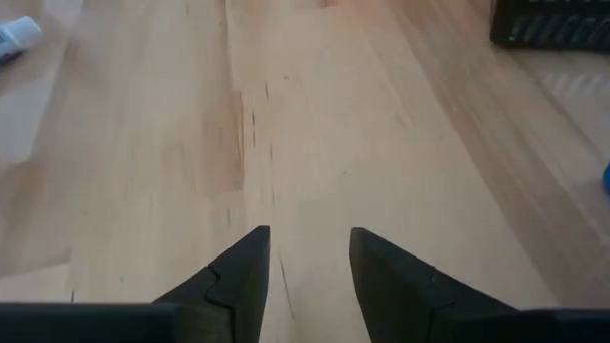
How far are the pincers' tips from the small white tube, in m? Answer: 0.313 meters
